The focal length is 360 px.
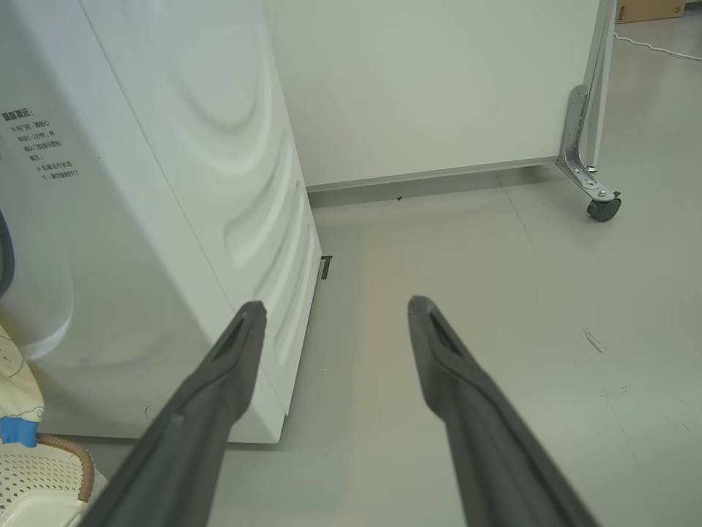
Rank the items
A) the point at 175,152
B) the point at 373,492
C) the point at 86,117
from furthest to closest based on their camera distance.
1. the point at 373,492
2. the point at 175,152
3. the point at 86,117

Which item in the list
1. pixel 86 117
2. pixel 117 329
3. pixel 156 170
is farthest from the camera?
pixel 117 329

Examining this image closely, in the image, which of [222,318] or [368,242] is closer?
[222,318]

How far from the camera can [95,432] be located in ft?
1.642

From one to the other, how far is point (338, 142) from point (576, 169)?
0.511 meters

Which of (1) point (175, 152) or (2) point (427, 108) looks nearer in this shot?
(1) point (175, 152)

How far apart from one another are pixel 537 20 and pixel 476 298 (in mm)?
497

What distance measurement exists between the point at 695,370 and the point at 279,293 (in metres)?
0.577

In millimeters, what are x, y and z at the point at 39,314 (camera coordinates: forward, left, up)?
(346, 322, -53)

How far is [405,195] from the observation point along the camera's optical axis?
907 millimetres

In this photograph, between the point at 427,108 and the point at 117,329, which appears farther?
the point at 427,108

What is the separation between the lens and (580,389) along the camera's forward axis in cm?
48.6

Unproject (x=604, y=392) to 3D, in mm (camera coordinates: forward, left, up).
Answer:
(477, -339, -172)

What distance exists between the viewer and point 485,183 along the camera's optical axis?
879 mm

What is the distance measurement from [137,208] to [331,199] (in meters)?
0.732

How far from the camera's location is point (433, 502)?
41.0 cm

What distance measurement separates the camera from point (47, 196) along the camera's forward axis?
23.1 centimetres

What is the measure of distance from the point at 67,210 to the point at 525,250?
70.1 centimetres

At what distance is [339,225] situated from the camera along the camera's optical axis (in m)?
0.865

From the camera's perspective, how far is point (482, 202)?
0.825 metres

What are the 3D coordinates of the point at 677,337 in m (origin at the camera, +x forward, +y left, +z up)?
(0.512, -0.474, -0.108)

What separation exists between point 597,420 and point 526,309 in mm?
190

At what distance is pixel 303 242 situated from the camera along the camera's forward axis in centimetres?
63.2
